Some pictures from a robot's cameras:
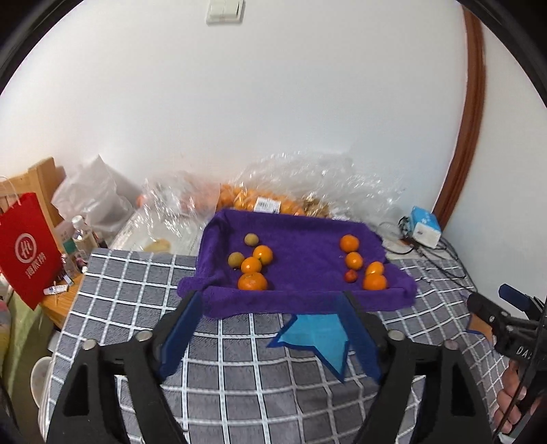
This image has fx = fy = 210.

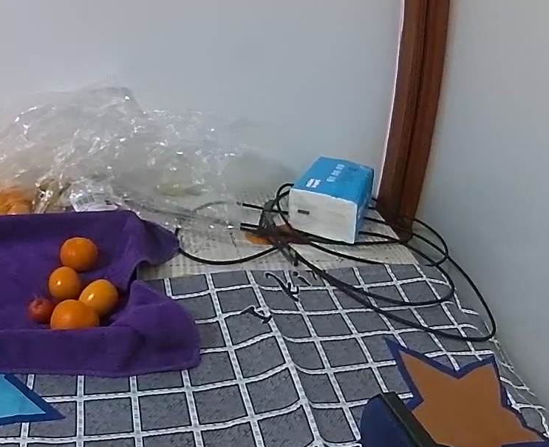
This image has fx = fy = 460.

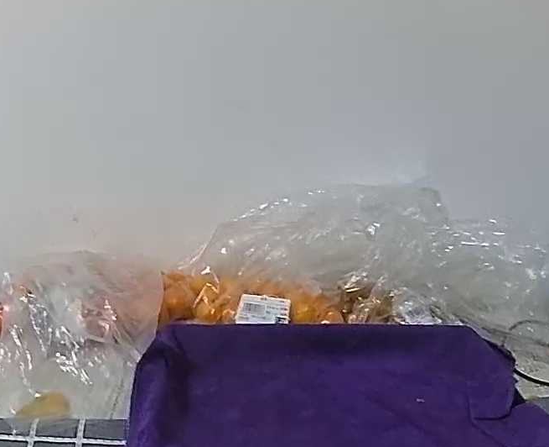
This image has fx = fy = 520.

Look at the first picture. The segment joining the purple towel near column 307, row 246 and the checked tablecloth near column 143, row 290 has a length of 12 in.
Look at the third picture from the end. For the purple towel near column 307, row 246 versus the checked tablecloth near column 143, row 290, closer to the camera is the checked tablecloth.
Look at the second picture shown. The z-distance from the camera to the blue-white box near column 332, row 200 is 22 in.
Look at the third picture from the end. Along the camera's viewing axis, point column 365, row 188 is 19 in out.
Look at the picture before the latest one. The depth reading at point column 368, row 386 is 14 in.
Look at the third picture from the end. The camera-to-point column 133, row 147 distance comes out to 19 in.
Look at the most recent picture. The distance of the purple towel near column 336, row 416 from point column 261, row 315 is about 6 in.
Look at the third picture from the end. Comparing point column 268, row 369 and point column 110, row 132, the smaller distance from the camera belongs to point column 268, row 369.
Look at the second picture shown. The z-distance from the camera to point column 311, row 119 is 27 in.
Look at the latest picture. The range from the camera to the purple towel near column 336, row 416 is 17 in.
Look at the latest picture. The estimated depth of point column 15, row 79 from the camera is 23 in.
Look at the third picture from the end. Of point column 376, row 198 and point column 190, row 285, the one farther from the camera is point column 376, row 198.
